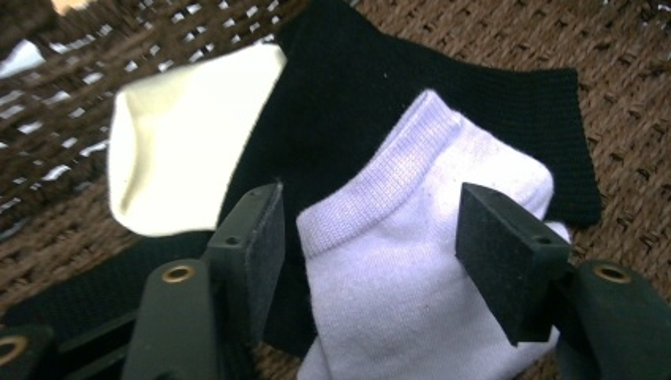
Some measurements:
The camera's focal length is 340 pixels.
[request] The cream sock @ [182, 159] or the lilac sock @ [396, 277], which one's closer?
[reply] the lilac sock
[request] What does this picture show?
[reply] A dark gripper is positioned over a pale lilac sock, with black and cream sock-like items around it on a brown woven surface.
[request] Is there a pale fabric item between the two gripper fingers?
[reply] Yes, there is.
[request] How long would a straight line from the cream sock @ [182, 159] to the point at [198, 78] be?
[reply] 0.038 m
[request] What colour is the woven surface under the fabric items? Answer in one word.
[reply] Brown
[request] Which is at a greater distance from the camera, the point at [360, 76] or the point at [208, 59]?
[reply] the point at [208, 59]
